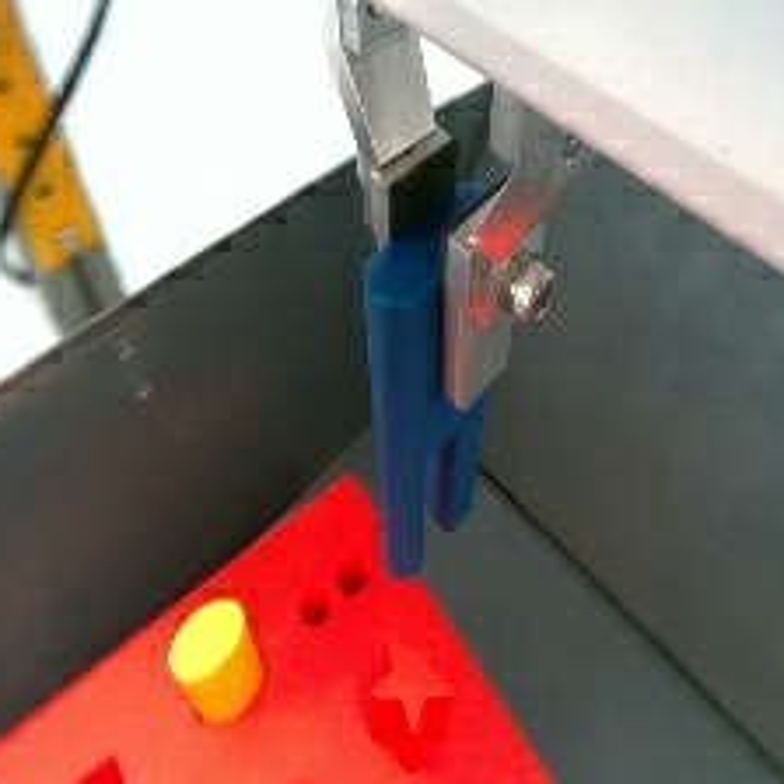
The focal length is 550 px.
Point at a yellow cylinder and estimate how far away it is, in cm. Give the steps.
Position in the image: (215, 659)
Edge pixels: (191, 618), (247, 702)
Span in pixels = sqrt((247 - 191)^2 + (702 - 618)^2) = 101 px
Actual span: about 4.8 cm
Depth = focal length * actual span / span in pixels = 550 * 4.8 / 101 = 26.1 cm
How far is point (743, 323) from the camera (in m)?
0.328
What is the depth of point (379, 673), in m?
0.294
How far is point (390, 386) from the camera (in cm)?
13.8
